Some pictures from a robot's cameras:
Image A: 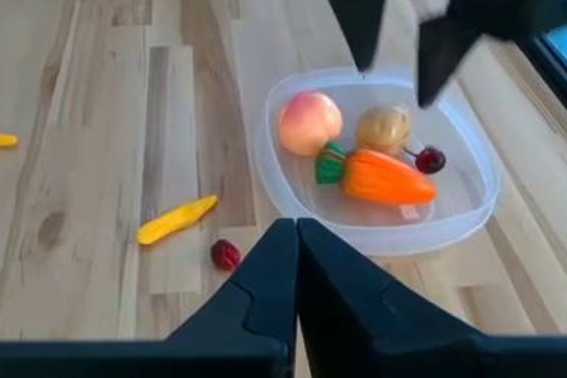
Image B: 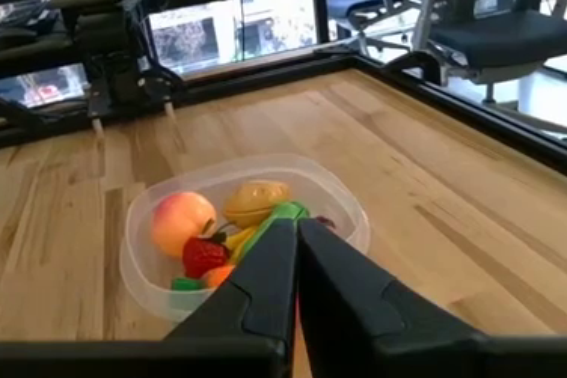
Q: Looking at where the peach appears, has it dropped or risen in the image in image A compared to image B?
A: Risen
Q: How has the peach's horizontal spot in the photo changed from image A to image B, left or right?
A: Left
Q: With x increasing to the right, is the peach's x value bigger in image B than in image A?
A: No
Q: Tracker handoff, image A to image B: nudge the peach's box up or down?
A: Down
